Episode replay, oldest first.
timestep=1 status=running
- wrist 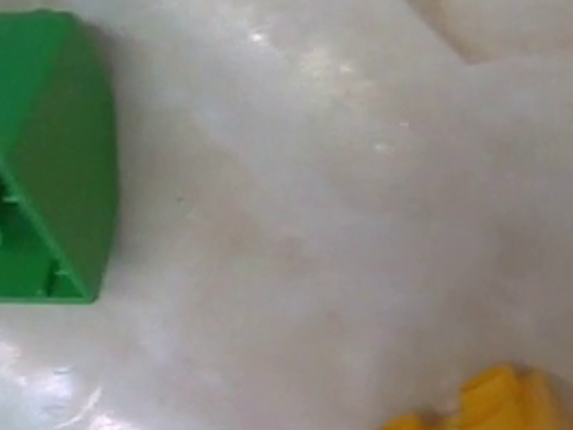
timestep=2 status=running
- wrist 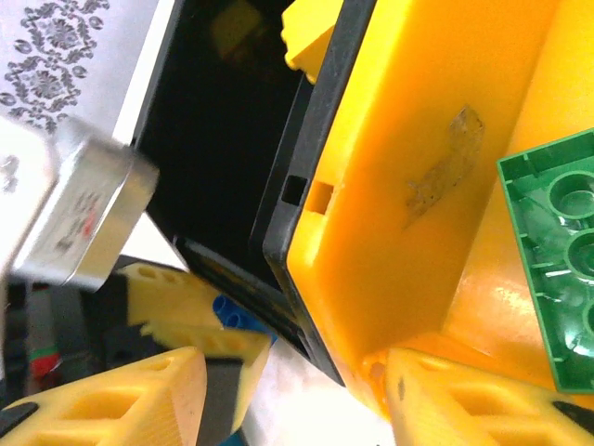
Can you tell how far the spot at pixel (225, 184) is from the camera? 198 mm
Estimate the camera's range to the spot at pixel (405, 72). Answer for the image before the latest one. 128 mm
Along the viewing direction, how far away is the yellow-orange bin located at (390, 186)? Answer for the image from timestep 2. 93 mm
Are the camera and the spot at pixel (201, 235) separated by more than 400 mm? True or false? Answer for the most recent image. false
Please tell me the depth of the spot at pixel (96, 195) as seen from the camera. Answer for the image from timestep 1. 133 mm
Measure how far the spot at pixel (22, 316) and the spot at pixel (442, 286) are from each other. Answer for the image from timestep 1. 68 mm
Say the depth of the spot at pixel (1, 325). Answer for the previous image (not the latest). 148 mm
